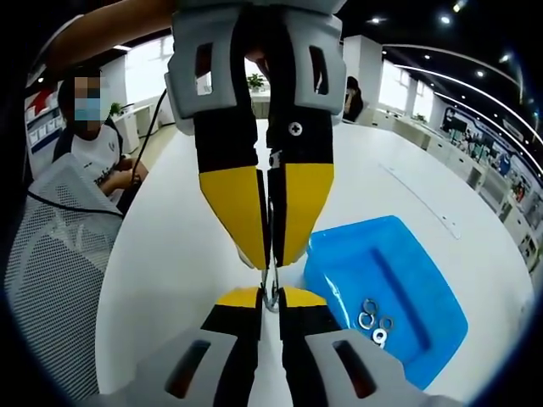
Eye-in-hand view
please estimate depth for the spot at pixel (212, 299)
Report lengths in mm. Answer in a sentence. Relative to the camera, the spot at pixel (212, 299) sits at a depth of 147 mm.
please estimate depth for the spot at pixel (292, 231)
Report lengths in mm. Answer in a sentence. Relative to the camera, the spot at pixel (292, 231) sits at a depth of 73 mm.
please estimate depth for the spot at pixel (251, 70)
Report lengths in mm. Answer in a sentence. Relative to the camera, the spot at pixel (251, 70) sits at a depth of 2675 mm.
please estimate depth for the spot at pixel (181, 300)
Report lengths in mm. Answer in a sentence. Relative to the camera, the spot at pixel (181, 300) sits at a depth of 141 mm.
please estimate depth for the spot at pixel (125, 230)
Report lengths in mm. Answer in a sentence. Relative to the camera, the spot at pixel (125, 230) sits at a depth of 200 mm.
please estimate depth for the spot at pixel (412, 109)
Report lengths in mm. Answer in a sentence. Relative to the camera, the spot at pixel (412, 109) sits at a depth of 3557 mm.
